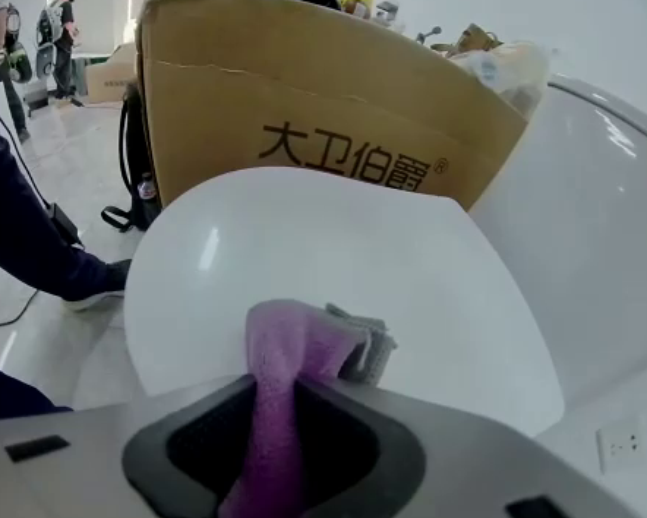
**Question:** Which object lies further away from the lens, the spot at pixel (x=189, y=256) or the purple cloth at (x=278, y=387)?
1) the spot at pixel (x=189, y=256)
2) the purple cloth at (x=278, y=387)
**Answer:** 1)

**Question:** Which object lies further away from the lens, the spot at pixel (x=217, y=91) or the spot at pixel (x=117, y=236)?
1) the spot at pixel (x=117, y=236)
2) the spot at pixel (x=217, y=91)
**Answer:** 1)

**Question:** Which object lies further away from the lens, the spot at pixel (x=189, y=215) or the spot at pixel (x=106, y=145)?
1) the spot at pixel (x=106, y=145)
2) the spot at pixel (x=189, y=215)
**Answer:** 1)

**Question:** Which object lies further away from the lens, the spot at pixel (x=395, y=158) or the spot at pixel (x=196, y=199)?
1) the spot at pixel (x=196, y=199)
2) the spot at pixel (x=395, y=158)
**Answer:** 2)

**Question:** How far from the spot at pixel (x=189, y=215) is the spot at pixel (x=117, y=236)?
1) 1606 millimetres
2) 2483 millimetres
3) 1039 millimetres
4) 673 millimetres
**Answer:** 4)

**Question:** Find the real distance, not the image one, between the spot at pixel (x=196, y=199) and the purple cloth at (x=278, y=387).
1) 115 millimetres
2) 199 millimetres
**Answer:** 2)

